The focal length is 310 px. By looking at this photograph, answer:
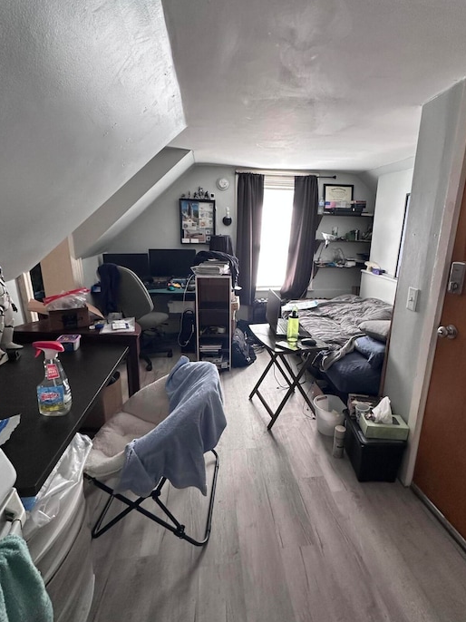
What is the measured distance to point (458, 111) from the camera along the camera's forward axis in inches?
54.5

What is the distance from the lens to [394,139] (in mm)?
2433

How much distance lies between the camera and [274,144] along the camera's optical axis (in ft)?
9.10

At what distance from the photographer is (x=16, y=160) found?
1.06 m

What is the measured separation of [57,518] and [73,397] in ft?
1.38

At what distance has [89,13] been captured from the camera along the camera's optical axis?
0.84 m

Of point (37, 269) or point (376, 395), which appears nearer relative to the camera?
point (376, 395)

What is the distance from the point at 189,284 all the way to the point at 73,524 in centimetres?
264

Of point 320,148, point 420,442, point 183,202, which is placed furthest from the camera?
point 183,202

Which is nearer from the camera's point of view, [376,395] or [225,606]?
[225,606]

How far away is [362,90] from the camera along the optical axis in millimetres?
1557

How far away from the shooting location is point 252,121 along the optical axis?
215 centimetres

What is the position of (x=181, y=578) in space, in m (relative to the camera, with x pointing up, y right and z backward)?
(-1.13, -0.21, -1.32)

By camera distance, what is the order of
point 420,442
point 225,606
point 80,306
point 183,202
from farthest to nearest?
point 183,202 > point 80,306 > point 420,442 > point 225,606

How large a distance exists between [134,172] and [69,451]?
1908mm

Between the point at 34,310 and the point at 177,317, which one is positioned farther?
the point at 177,317

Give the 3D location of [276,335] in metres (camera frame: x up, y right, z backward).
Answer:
(-0.18, 0.35, -2.35)

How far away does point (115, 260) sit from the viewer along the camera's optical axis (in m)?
3.72

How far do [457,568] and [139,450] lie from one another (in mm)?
1496

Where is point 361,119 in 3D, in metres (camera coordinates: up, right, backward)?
(1.27, 0.86, -2.00)

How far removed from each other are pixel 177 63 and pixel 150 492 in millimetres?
1779

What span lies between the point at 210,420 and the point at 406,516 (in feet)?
4.13

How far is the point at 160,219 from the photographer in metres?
4.04
